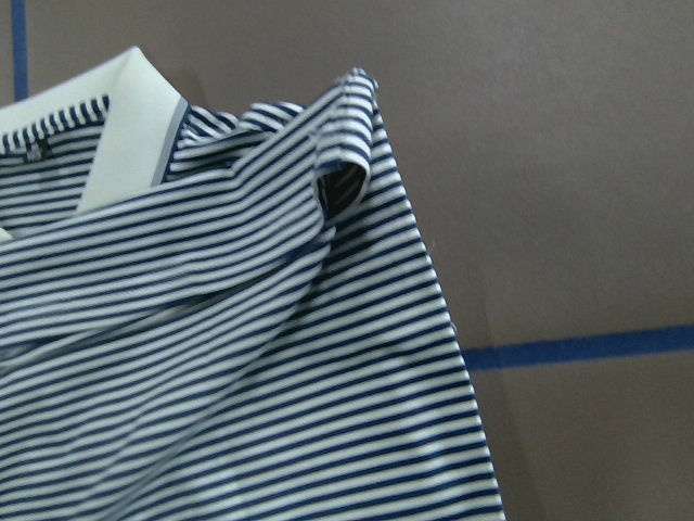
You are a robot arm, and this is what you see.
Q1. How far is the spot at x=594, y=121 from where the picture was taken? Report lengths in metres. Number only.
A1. 0.216

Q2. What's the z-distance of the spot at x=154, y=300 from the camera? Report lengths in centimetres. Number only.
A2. 24.3

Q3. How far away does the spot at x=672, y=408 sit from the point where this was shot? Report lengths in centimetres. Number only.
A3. 19.8

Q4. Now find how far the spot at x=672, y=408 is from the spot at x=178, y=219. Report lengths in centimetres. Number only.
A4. 23.0

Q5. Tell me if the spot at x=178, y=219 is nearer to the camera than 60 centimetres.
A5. yes

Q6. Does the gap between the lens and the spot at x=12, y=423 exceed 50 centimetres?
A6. no

